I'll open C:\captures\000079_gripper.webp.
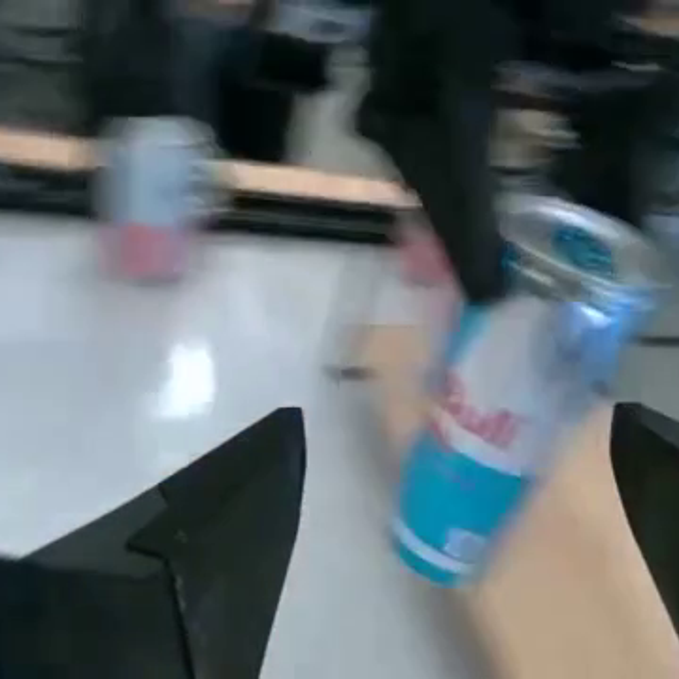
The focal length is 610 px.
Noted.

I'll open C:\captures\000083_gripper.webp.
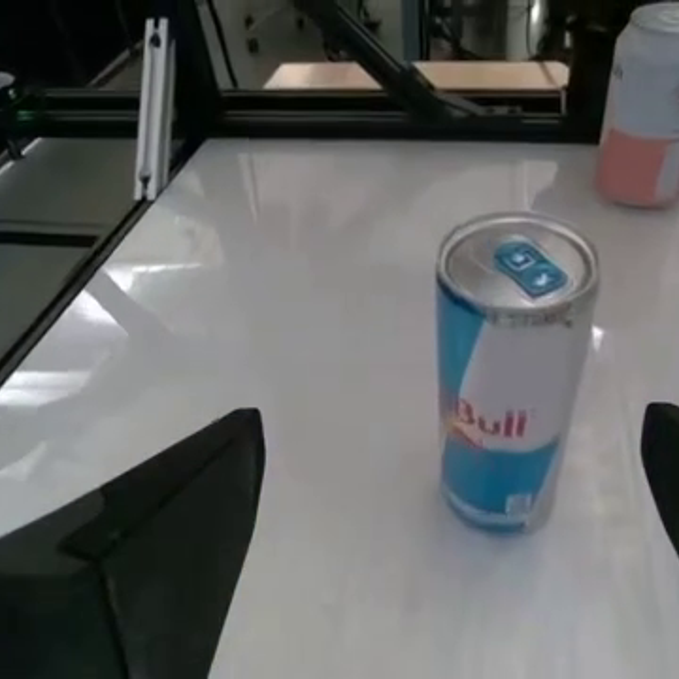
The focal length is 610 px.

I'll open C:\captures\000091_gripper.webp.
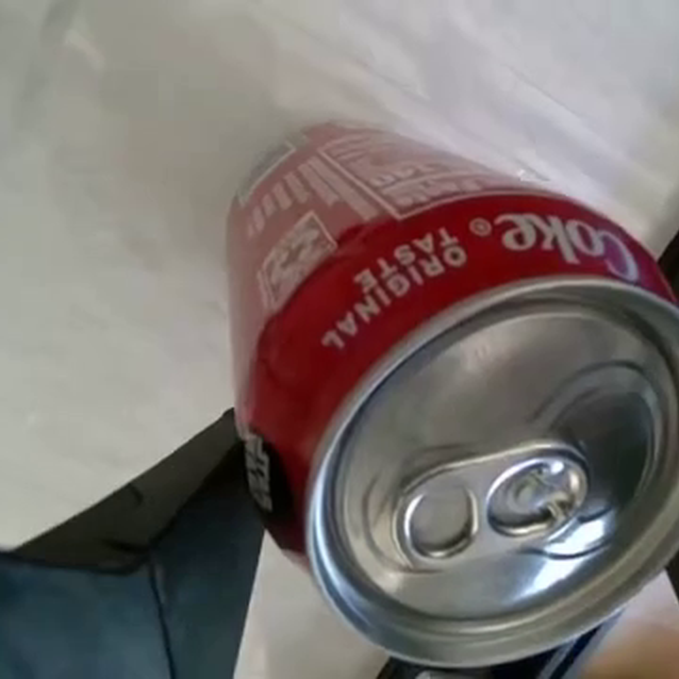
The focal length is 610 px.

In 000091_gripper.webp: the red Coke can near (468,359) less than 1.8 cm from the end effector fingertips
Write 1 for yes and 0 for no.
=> 0
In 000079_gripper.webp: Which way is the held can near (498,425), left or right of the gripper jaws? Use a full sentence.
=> Relative to the end effector, the held can near (498,425) falls on the right.
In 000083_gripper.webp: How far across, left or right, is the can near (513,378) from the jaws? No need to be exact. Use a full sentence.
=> The lateral shift required before the jaws line up with the can near (513,378) is 3 cm right.
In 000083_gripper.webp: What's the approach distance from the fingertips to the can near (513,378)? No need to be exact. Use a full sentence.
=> Counting only the direction the gripper points, the can near (513,378) is ahead of the jaw tips by 9 cm.
